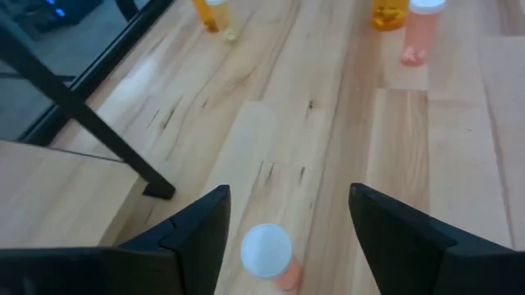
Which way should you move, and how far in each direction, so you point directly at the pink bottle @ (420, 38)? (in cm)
13.1 centimetres right; 7.0 centimetres up
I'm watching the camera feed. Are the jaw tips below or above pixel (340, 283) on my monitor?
above
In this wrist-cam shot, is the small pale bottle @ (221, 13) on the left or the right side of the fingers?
left
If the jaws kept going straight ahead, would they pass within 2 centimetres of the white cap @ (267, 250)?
no
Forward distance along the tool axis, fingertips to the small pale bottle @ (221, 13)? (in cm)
26.7 centimetres
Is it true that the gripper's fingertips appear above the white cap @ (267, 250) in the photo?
yes
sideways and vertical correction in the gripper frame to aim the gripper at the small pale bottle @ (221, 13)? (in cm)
6.5 centimetres left; 10.3 centimetres up
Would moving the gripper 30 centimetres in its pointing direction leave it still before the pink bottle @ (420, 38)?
no
